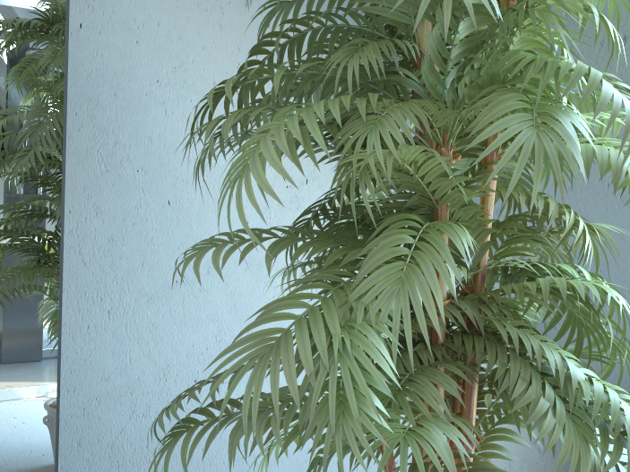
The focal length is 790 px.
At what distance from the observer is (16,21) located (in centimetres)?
201

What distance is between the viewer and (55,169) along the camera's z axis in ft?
6.84

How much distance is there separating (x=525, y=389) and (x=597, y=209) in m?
1.31

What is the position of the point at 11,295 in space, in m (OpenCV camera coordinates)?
(-0.77, 0.15, 2.04)

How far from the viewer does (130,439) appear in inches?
87.5

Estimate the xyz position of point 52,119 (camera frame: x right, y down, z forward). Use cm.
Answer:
(-68, -30, 207)

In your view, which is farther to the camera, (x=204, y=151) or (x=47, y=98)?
(x=47, y=98)

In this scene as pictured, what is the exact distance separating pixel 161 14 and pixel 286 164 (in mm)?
575

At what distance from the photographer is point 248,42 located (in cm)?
234

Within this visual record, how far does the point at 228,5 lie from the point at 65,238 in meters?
0.82

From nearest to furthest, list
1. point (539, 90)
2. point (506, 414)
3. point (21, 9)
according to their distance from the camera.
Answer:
1. point (539, 90)
2. point (506, 414)
3. point (21, 9)

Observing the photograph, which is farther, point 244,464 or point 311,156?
point 244,464

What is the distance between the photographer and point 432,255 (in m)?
1.12

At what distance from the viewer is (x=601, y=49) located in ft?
6.55

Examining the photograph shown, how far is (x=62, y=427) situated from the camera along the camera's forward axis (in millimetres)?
2118

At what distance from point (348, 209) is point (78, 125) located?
38.1 inches

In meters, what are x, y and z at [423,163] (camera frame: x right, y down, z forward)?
(0.17, -0.11, 1.23)

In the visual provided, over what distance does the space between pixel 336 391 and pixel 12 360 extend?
128 centimetres

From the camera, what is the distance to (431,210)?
4.38ft

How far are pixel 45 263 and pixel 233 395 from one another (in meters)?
0.68

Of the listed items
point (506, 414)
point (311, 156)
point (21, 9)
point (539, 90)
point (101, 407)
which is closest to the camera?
point (539, 90)

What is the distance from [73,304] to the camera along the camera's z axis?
83.2 inches

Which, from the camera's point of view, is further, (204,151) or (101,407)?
(101,407)
